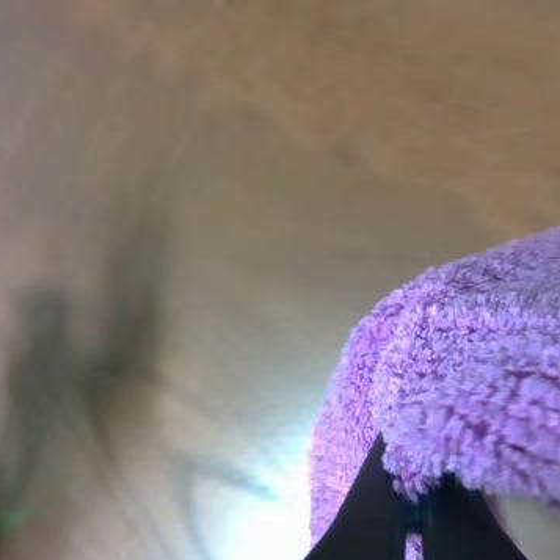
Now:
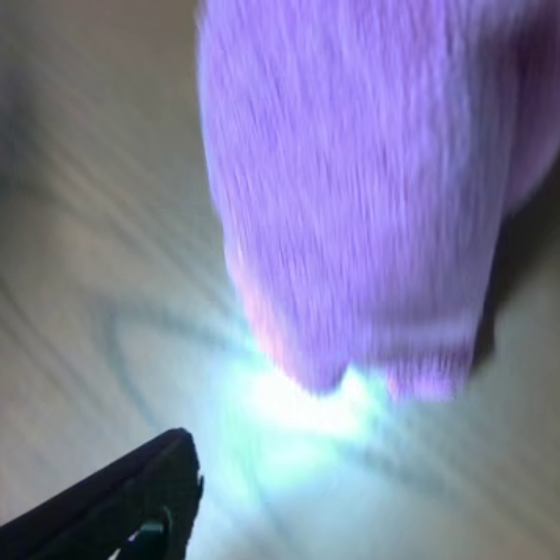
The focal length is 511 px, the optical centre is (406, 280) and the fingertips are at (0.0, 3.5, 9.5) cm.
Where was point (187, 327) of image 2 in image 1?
[247, 482]
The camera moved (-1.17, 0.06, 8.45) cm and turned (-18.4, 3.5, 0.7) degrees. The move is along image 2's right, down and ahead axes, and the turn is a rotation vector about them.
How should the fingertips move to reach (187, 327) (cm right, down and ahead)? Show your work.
In image 1: (247, 482)
Lens distortion: small
With the camera's turn undone = (247, 482) rotated by (18.4, -3.5, -0.7) degrees = (226, 312)
Shift in x = 226 - 187 = 39 px
Pixels from centre = 226 - 406 = -180 px
Depth = (focal length * move right - pixels from centre * move ahead) / shift = (511 * (-1.17) - (-180) * 8.45) / 39 = (-597.87 - (-1521)) / 39 = 923.13 / 39 = 23.7 cm
Right of the camera = (x - centre x) * depth / focal length = (187 - 406) * 23.7 / 511 = -10.2 cm
Down from the camera = (y - centre y) * depth / focal length = (327 - 280) * 23.7 / 511 = 2.2 cm
Offset = (right, down, depth) - fingertips = (-10.2, 2.2, 23.7) - (0.0, 3.5, 9.5) = (-10.2, -1.3, 14.2) cm
Would closing now pinch that exact spot? no
